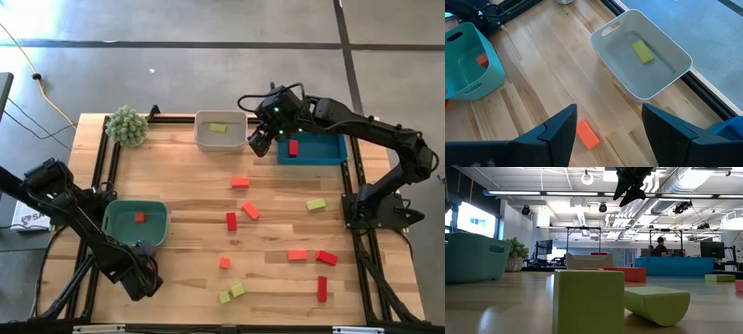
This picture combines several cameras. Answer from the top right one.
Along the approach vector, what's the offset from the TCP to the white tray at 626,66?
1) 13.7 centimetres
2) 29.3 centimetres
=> 2
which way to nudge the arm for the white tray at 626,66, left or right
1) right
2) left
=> 1
